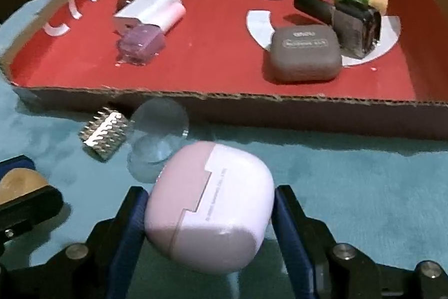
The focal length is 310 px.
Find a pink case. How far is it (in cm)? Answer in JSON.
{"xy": [208, 209], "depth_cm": 10.1}
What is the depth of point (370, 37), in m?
0.188
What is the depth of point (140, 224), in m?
0.100
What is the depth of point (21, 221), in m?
0.127
